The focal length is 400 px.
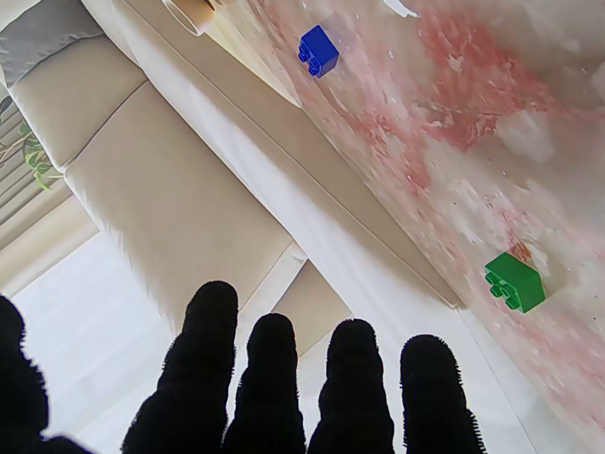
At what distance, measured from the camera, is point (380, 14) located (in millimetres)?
269

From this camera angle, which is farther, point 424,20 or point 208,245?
point 208,245

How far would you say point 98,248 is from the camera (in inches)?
23.05

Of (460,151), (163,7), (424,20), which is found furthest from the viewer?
(163,7)

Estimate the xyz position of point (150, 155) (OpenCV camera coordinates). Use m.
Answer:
(-0.243, -0.114, 0.621)

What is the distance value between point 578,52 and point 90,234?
2.009 ft

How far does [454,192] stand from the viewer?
350mm

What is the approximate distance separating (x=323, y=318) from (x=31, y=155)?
22.04 inches

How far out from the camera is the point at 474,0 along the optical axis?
7.74 inches

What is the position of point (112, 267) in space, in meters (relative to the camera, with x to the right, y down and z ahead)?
(-0.290, 0.062, 0.576)

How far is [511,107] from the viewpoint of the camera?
223 millimetres

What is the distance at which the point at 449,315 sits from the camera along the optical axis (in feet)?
1.757

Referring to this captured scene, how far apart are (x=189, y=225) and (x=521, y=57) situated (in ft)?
1.565

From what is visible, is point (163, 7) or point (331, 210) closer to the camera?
point (331, 210)

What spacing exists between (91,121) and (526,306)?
65.8 centimetres

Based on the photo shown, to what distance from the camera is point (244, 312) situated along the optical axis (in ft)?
1.805

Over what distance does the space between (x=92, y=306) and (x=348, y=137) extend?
43.7 cm

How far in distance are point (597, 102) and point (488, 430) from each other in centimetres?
44.5

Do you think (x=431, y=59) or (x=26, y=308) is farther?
(x=26, y=308)

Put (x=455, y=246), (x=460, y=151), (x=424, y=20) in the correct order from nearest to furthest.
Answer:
(x=424, y=20) → (x=460, y=151) → (x=455, y=246)

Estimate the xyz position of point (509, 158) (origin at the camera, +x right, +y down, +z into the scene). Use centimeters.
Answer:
(11.7, -3.9, 25.4)

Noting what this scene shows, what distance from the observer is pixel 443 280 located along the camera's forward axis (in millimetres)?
545

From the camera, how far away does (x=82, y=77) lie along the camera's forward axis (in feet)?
2.216
